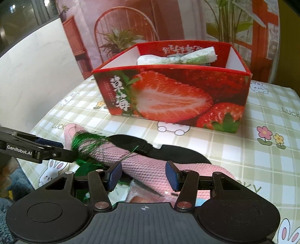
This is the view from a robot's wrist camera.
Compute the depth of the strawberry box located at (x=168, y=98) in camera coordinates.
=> ~25.0 centimeters
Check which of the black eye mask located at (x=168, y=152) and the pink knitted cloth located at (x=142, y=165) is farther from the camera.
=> the black eye mask
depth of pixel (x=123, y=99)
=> ~30.3 centimeters
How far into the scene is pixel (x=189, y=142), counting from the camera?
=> ~25.8 centimeters
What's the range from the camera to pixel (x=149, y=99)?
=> ~27.1 centimeters
